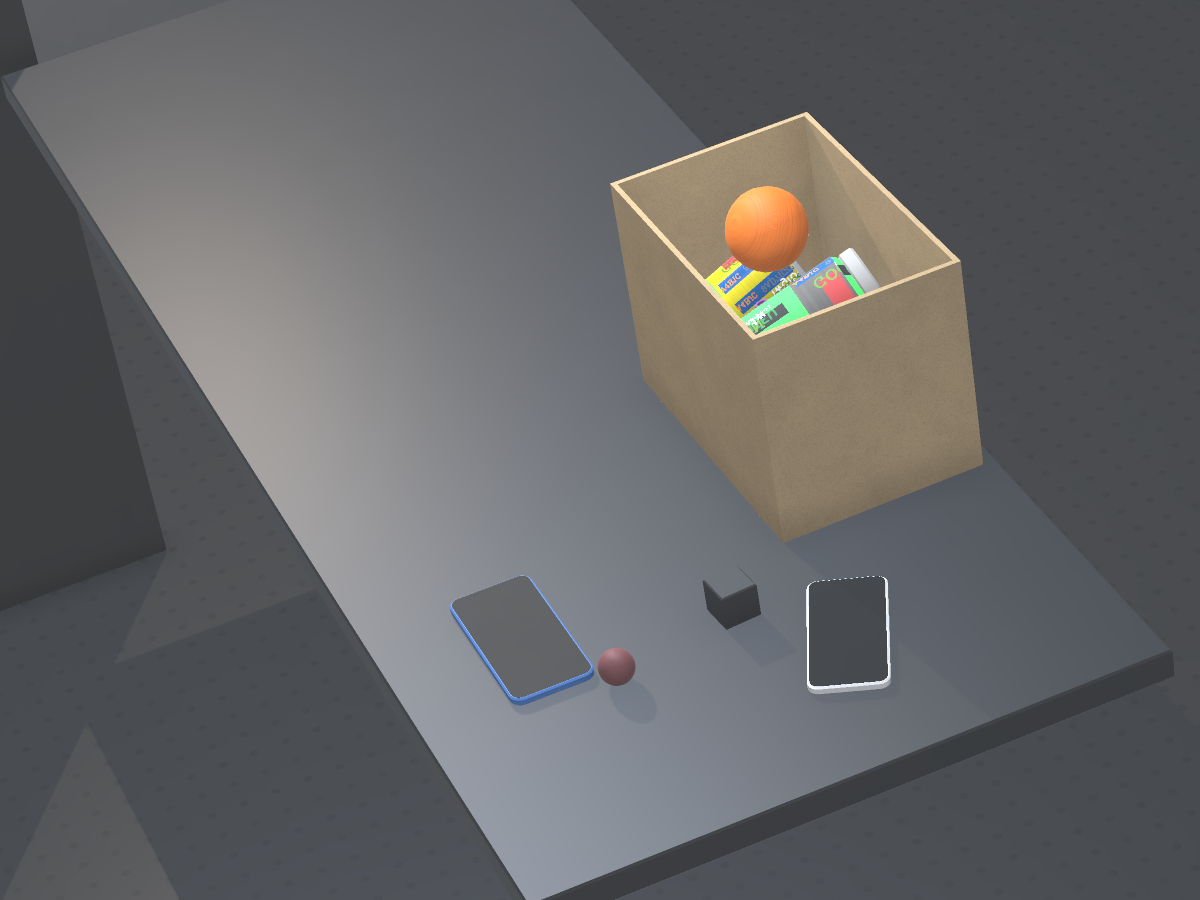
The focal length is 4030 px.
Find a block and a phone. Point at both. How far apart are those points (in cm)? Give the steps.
Block: pixel (731, 597), depth ≈ 344.2 cm
Phone: pixel (848, 635), depth ≈ 341.7 cm
Offset in the image plane ≈ 10.3 cm
Depth offset = 344.2 - 341.7 = 2.5 cm
Total distance = sqrt(offset in the image plane^2 + depth offset^2) = sqrt(10.3^2 + 2.5^2) = 10.6 cm
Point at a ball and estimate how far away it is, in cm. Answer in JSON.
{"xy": [616, 666], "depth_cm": 339.9}
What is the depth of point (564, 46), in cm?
429.4
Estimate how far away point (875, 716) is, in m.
3.34
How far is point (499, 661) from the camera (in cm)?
345.7
